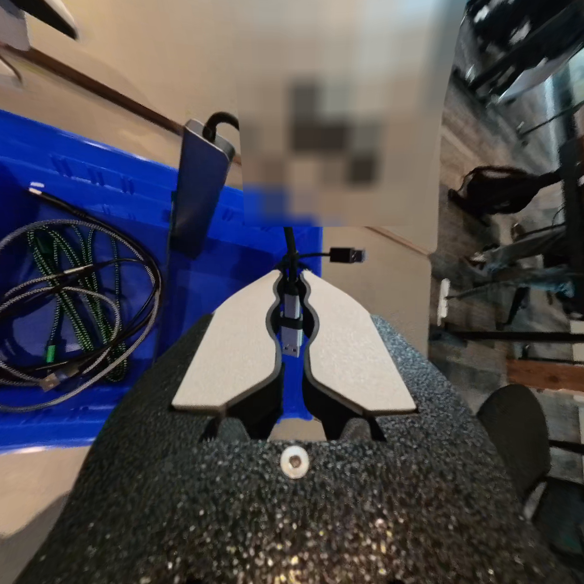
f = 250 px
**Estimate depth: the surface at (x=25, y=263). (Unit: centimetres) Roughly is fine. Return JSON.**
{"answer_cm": 23}

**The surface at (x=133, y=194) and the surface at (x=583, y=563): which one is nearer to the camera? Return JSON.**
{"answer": "surface at (x=133, y=194)"}

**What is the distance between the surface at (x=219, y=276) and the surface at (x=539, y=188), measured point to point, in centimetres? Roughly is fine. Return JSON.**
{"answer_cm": 229}

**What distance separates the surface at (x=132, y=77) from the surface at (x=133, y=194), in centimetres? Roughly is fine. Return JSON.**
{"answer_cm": 17}

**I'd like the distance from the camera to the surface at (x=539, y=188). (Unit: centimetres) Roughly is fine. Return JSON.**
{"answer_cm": 164}

